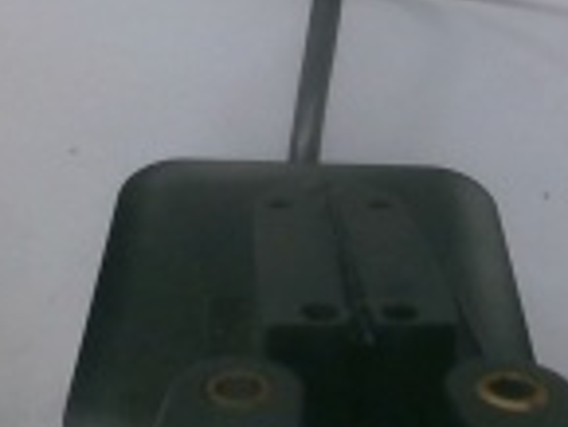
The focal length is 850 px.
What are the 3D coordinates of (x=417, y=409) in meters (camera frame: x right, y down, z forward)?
(0.012, 0.018, 0.081)

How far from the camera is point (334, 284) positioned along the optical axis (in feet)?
0.287

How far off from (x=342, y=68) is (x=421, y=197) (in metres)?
0.151

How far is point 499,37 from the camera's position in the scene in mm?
281

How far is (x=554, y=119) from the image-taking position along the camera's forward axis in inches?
9.76

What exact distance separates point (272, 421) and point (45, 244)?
0.486ft

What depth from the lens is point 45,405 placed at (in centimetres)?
17.1

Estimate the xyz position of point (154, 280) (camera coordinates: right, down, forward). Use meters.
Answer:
(-0.015, 0.008, 0.100)

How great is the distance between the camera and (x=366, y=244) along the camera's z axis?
0.306ft

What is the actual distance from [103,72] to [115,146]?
0.037m

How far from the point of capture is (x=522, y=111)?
251 millimetres

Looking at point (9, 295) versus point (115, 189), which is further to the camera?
point (115, 189)

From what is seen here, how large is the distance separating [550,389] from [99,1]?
248 millimetres

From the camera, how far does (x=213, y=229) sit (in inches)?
4.36

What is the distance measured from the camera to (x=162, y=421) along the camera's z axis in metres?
0.068

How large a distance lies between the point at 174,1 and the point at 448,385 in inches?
9.43

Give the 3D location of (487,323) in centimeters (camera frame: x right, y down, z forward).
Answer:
(2.2, 1.2, 9.4)

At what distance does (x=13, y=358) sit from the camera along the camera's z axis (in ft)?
0.588

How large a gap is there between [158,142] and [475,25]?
0.392 feet
